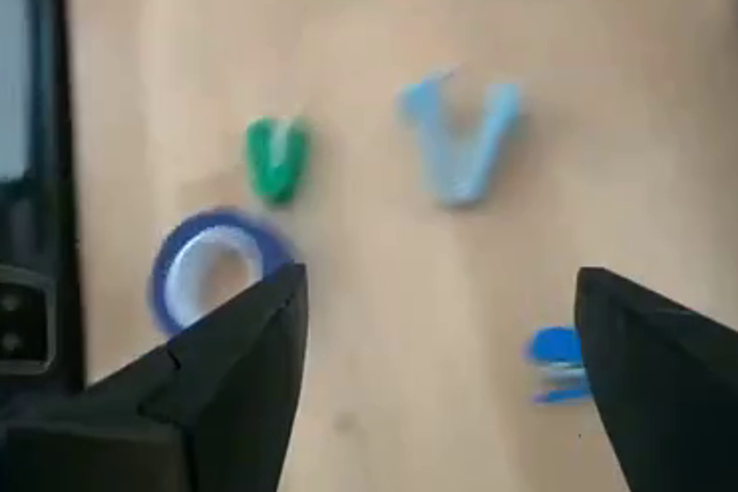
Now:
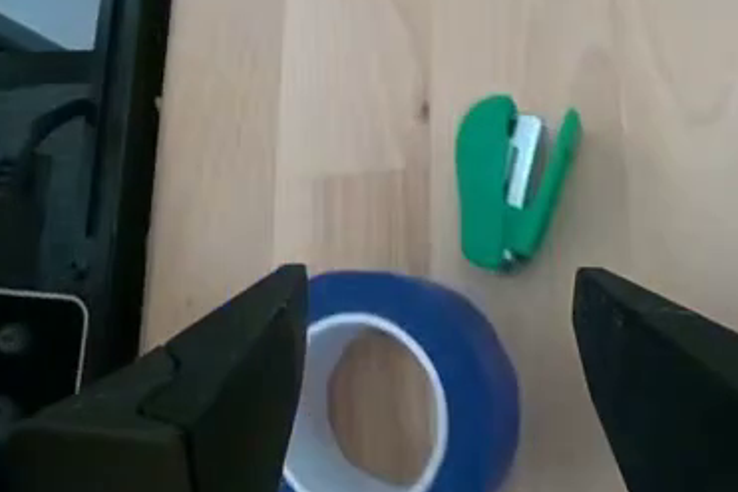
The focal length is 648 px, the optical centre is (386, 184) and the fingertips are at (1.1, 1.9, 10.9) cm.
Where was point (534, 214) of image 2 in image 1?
[286, 168]
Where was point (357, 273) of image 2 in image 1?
[202, 211]
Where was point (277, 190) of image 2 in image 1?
[156, 197]
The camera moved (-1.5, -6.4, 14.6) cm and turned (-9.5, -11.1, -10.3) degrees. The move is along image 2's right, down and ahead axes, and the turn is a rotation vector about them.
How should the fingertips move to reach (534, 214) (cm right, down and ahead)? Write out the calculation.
Match in image 1: (286, 168)
Lens distortion: small
With the camera's turn undone = (286, 168) rotated by (9.5, 11.1, 10.3) degrees = (426, 53)
Parallax in y = 53 − 214 = -161 px
Pixels from centre = 53 − 184 = -131 px
Depth = (focal length × move down − pixels from centre × move ahead) ÷ parallax = (648 × (-6.4) − (-131) × 14.6) ÷ (-161) = (-4147.2 − (-1912.6)) ÷ (-161) = -2234.6 ÷ (-161) = 13.9 cm
Right of the camera = (x − centre x) × depth ÷ focal length = (534 − 386) × 13.9 ÷ 648 = 3.2 cm
Down from the camera = (y − centre y) × depth ÷ focal length = (214 − 184) × 13.9 ÷ 648 = 0.6 cm
From the fingertips = (right, down, depth) − fingertips = (3.2, 0.6, 13.9) − (1.1, 1.9, 10.9) = (2.1, -1.3, 3.0) cm
Between the fingers? no
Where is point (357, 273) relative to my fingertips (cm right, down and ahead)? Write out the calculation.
Match in image 1: (202, 211)
Lens distortion: small
With the camera's turn undone = (202, 211) rotated by (9.5, 11.1, 10.3) degrees = (338, 83)
Parallax in y = 83 − 273 = -190 px
Pixels from centre = 83 − 184 = -101 px
Depth = (focal length × move down − pixels from centre × move ahead) ÷ parallax = (648 × (-6.4) − (-101) × 14.6) ÷ (-190) = (-4147.2 − (-1474.6)) ÷ (-190) = -2672.6 ÷ (-190) = 14.1 cm
Right of the camera = (x − centre x) × depth ÷ focal length = (357 − 386) × 14.1 ÷ 648 = -0.6 cm
Down from the camera = (y − centre y) × depth ÷ focal length = (273 − 184) × 14.1 ÷ 648 = 1.9 cm
From the fingertips = (right, down, depth) − fingertips = (-0.6, 1.9, 14.1) − (1.1, 1.9, 10.9) = (-1.7, 0.0, 3.2) cm
Between the fingers? no
